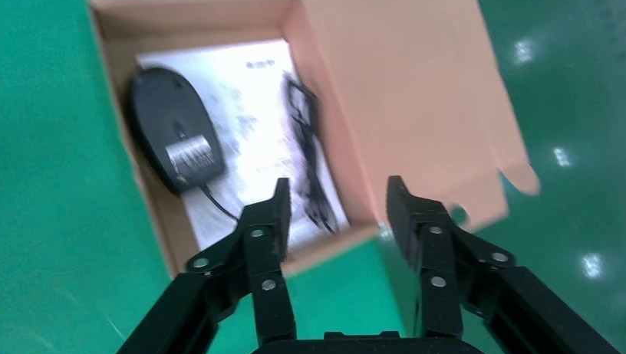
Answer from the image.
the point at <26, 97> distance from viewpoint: 26 centimetres.
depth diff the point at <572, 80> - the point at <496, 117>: 23 centimetres.
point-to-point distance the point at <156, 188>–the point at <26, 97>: 12 centimetres.
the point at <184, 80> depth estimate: 30 centimetres.
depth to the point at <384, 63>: 33 centimetres.
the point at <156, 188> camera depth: 29 centimetres.
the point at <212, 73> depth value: 32 centimetres.
